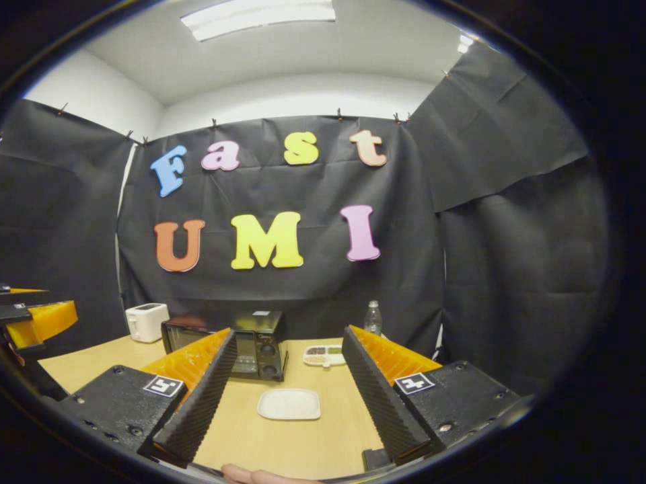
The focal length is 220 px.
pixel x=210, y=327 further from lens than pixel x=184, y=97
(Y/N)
N

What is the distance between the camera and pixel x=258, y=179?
1047 millimeters

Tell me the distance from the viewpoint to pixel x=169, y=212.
918 millimeters

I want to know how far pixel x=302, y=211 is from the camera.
1054 millimeters

